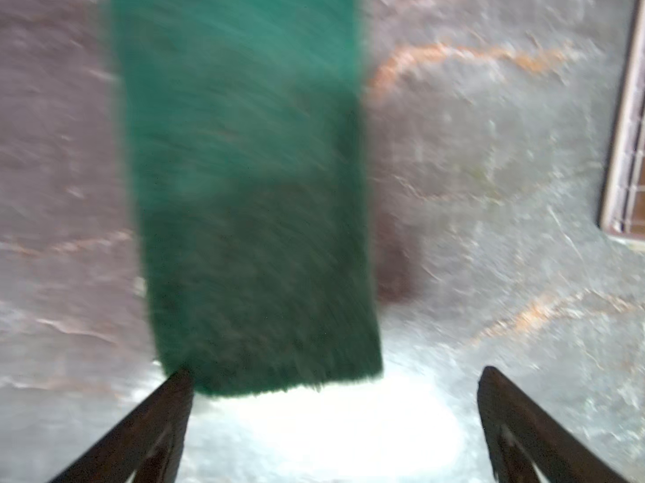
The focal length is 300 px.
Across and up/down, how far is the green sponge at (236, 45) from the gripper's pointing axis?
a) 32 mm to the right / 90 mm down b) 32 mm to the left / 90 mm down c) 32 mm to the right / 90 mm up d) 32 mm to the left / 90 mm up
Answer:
d
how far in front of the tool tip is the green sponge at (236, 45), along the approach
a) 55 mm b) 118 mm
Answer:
a
